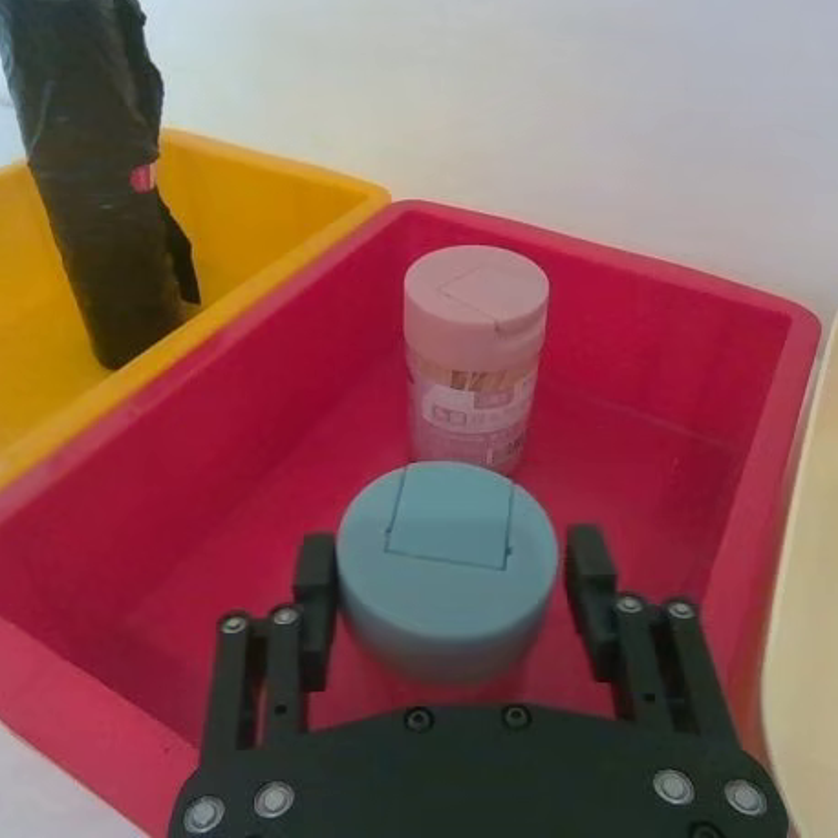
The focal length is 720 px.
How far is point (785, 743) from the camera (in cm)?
21.5
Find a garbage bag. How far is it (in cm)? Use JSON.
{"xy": [68, 28], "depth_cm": 23.7}
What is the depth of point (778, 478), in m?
0.192
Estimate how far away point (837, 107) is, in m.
0.293
